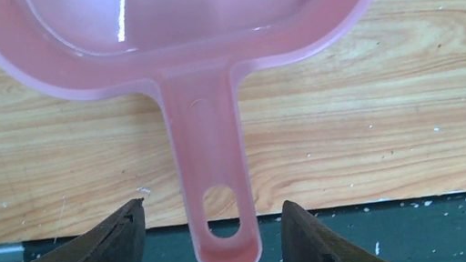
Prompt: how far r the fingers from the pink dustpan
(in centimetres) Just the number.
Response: 8.5

